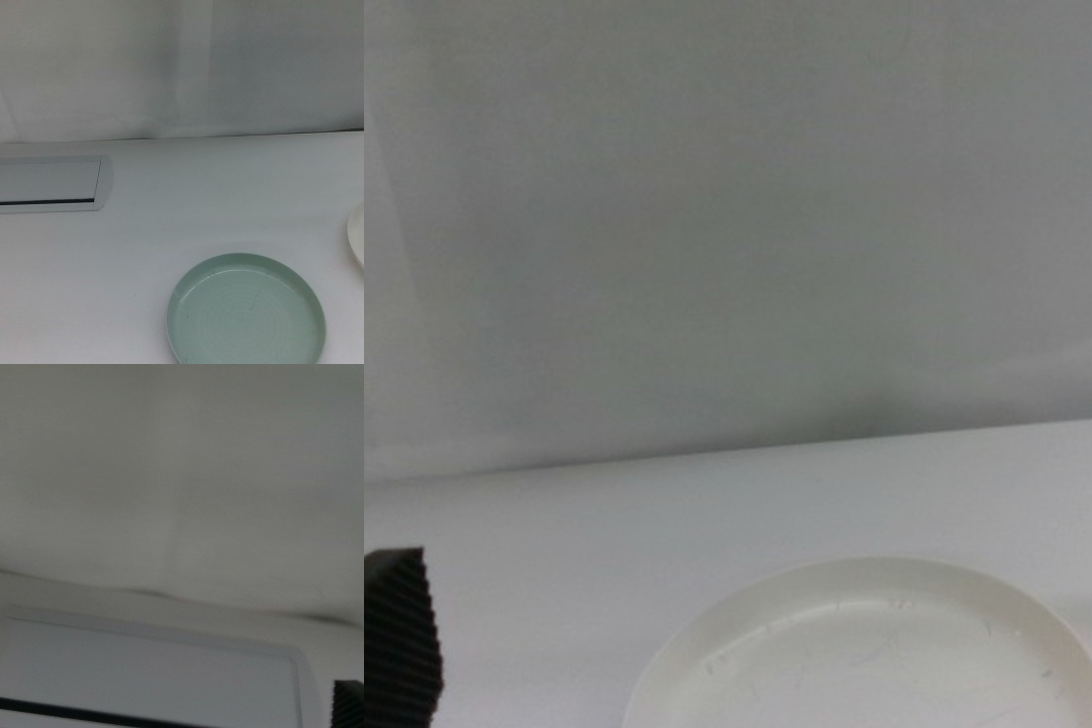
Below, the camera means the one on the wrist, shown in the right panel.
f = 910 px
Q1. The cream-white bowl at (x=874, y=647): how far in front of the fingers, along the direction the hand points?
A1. Depth-wise, along the approach, the cream-white bowl at (x=874, y=647) lies in front of the fingers by 234 mm.

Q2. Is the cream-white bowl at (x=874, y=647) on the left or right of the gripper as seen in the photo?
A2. In this image, the cream-white bowl at (x=874, y=647) sits on the gripper's right.

